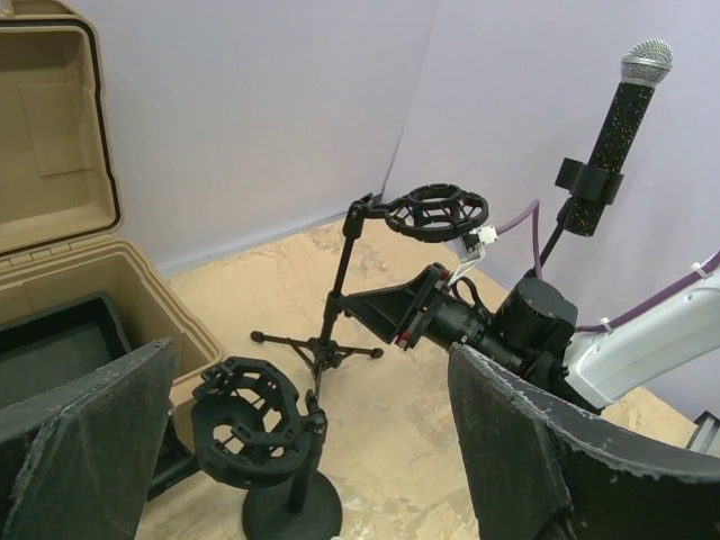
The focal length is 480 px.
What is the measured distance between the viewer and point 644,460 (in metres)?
0.067

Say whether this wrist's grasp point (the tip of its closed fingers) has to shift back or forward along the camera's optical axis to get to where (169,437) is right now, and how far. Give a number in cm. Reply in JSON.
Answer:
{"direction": "forward", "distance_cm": 27.2}

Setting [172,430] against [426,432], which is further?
[426,432]

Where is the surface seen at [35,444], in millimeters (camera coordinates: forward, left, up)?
(73, 52, -28)

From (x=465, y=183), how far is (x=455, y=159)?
2.12 inches

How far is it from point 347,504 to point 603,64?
2.366 ft

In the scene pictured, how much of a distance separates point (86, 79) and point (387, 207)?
0.325m

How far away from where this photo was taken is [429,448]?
63.3 centimetres

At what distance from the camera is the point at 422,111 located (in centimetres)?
99.9

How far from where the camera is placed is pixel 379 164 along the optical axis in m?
1.065

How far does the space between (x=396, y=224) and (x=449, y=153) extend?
56.9 centimetres

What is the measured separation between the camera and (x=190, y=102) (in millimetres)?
656

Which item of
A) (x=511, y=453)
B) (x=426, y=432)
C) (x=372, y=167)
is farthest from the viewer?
(x=372, y=167)

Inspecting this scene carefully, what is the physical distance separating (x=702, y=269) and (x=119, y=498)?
0.461m

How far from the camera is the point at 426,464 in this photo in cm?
61.3

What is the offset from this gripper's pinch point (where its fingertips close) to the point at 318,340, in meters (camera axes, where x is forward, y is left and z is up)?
(0.490, 0.040, -0.067)

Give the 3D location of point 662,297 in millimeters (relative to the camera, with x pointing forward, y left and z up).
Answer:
(444, -272, -25)

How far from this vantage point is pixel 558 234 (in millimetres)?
678

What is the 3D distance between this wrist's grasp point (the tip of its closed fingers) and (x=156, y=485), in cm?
30.4

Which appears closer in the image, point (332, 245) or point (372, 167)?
point (332, 245)

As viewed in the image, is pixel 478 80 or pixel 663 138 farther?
pixel 478 80

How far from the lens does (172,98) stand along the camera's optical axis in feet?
2.073

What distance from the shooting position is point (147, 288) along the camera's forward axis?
51.8cm

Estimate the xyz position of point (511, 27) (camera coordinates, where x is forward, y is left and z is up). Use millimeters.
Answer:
(825, -255, 409)

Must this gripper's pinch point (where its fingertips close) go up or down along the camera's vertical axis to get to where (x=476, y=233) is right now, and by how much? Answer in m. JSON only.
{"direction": "up", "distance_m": 0.062}

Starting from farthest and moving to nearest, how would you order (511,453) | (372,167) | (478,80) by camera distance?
(372,167) → (478,80) → (511,453)

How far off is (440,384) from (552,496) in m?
0.662
